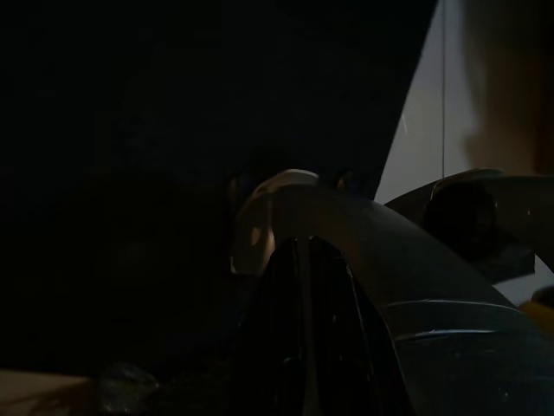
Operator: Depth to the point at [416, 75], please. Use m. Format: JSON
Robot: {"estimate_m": 0.728}
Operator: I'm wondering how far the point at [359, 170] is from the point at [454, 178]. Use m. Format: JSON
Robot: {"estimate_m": 0.415}
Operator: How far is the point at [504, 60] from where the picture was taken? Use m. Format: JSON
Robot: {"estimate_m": 0.814}
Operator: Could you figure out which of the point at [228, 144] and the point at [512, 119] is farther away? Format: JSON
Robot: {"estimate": "point at [512, 119]"}
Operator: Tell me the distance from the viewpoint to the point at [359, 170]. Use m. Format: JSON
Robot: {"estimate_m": 0.688}
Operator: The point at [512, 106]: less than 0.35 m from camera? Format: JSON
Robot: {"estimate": false}
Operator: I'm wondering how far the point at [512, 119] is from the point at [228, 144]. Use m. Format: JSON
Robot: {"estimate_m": 0.693}
